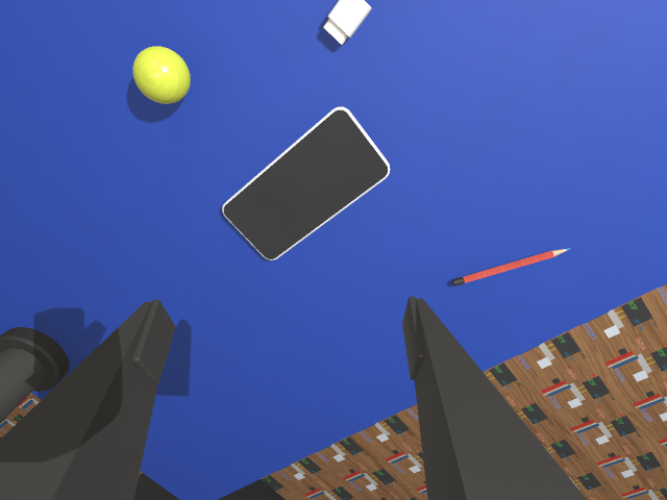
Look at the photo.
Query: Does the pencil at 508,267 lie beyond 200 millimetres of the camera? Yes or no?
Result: Yes.
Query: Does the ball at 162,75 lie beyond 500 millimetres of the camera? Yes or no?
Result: No.
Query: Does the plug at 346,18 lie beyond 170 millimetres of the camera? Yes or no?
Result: Yes.
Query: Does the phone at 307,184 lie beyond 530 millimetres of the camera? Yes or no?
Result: No.
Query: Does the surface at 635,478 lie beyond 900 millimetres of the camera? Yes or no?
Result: Yes.
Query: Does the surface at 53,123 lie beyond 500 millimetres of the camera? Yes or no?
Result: No.
